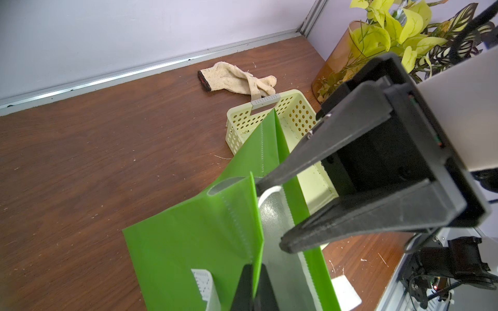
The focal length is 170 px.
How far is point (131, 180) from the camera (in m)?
0.328
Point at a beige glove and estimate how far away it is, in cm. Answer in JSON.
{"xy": [223, 76], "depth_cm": 46.8}
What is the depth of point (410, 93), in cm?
9.9
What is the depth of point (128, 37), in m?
0.359
